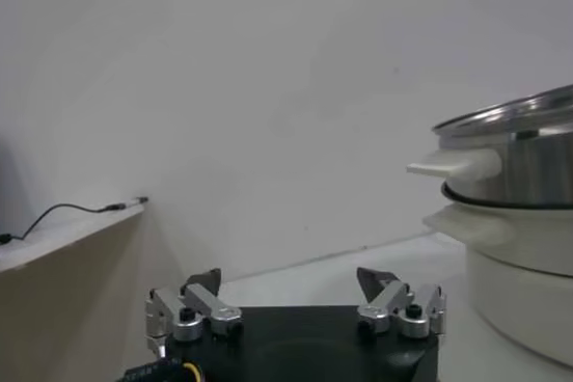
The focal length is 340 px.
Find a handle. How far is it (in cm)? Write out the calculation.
Position in the image: (466, 165)
Endpoints: (407, 166), (500, 164)
Size in pixels = √((500 − 407)² + (166 − 164)²) = 93 px
Actual size ≈ 8.3 cm
Depth = focal length × actual size / size in pixels = 340 × 8.3 / 93 = 30.3 cm
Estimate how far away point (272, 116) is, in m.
0.672
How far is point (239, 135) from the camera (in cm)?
68.7
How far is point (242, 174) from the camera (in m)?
0.700
